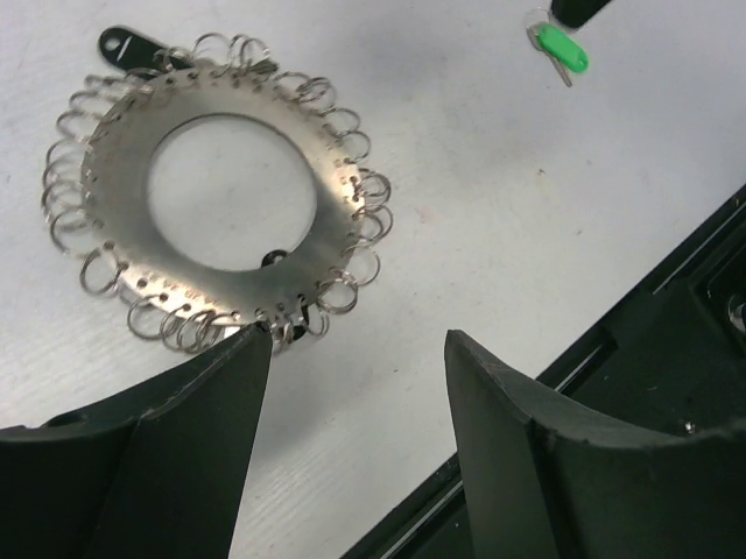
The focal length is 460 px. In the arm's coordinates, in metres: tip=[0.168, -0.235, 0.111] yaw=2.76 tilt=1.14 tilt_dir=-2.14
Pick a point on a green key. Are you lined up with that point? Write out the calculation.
Green key: at (555, 41)
Where the gripper would land if it went straight down: (294, 354)
Gap right in the picture ≈ 0.182 m
Gap up in the picture ≈ 0.235 m
Picture right, in the arm's axes = (cos(yaw), sin(yaw)) = (cos(2.76), sin(2.76)) = (-0.928, 0.372)
Picture up, in the arm's axes = (-sin(yaw), cos(yaw)) = (-0.372, -0.928)
Move = gap right × picture right + gap up × picture up = 0.182 × (-0.928, 0.372) + 0.235 × (-0.372, -0.928) = (-0.256, -0.150) m
Target = tip + move = (0.168, -0.235) + (-0.256, -0.150) = (-0.088, -0.385) m
Length of the move = √((-0.256)² + (-0.150)²) = 0.297 m
Lined up (within 0.02 m)? 0.297 ≥ 0.02, so no
